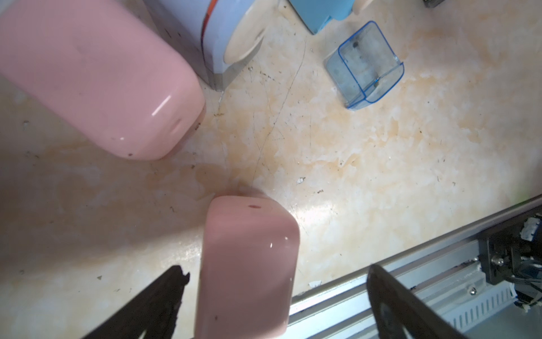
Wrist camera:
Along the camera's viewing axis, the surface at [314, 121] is 0.19 meters out.
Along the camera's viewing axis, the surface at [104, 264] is 0.15 meters out.
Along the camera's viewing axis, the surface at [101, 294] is 0.15 meters out.
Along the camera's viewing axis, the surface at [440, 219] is 0.24 meters out.
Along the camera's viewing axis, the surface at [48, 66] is 0.07 meters out.
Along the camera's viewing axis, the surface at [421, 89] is 0.23 meters out.
